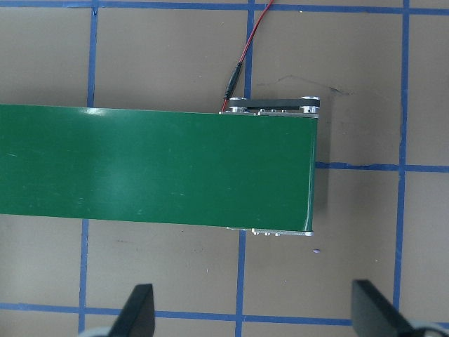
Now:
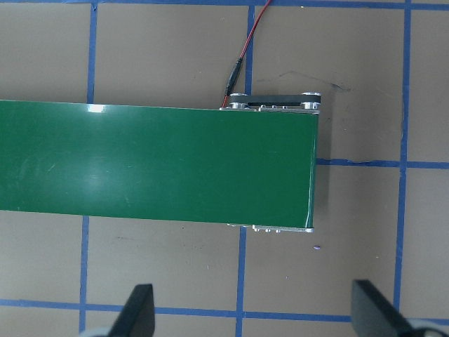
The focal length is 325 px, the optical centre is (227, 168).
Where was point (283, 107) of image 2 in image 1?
[283, 111]
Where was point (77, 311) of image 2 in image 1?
[76, 315]
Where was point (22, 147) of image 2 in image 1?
[22, 151]
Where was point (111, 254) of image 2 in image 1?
[110, 257]
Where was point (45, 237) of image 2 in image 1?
[44, 241]
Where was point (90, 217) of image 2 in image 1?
[89, 221]
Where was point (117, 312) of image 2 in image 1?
[117, 315]
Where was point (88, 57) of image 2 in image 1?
[89, 61]
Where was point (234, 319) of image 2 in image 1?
[234, 322]
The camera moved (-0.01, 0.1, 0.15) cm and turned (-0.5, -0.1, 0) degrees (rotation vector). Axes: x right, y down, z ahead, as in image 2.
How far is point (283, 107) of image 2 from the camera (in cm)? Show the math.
In image 1: (283, 111)
Lens distortion: small
With the camera's turn undone = (283, 111) rotated by (0.5, 0.1, 0) degrees = (284, 108)
Parallax in x = 284 - 283 = 1 px, too small to triangulate
Estimated depth ≈ 43.0 cm
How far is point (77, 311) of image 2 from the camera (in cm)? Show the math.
In image 1: (76, 315)
Lens distortion: small
With the camera's turn undone = (76, 315) rotated by (0.5, 0.1, 0) degrees = (77, 311)
Parallax in x = 77 - 77 = 0 px, too small to triangulate
Estimated depth ≈ 50.7 cm
